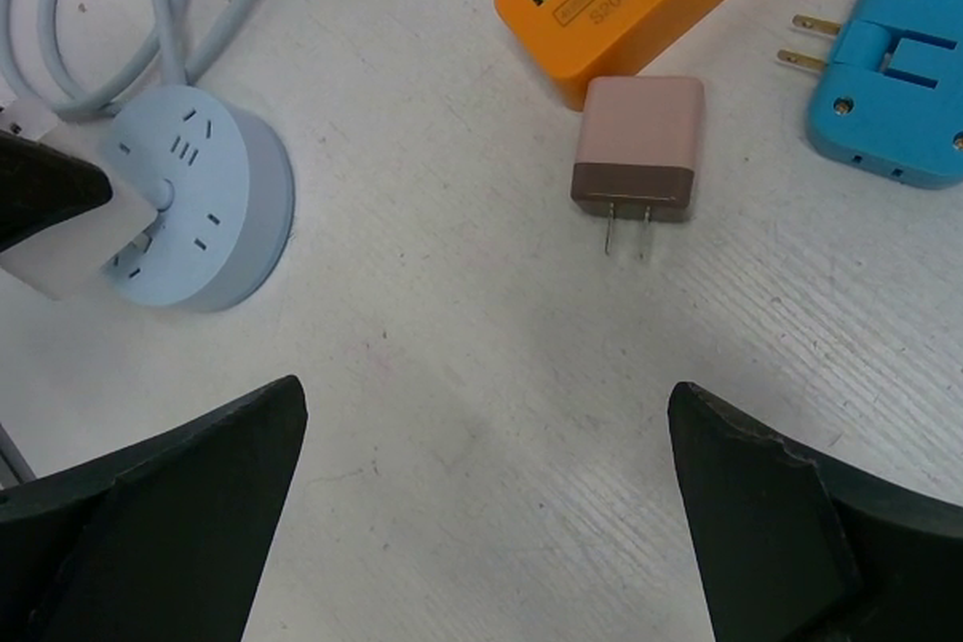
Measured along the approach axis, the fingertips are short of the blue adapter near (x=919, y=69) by 102 mm.
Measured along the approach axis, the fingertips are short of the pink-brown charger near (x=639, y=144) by 98 mm.
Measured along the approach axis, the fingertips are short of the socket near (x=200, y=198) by 131 mm.
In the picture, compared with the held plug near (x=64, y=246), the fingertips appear lower.
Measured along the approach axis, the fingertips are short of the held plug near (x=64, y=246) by 94 mm.
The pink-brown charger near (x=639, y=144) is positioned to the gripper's right.
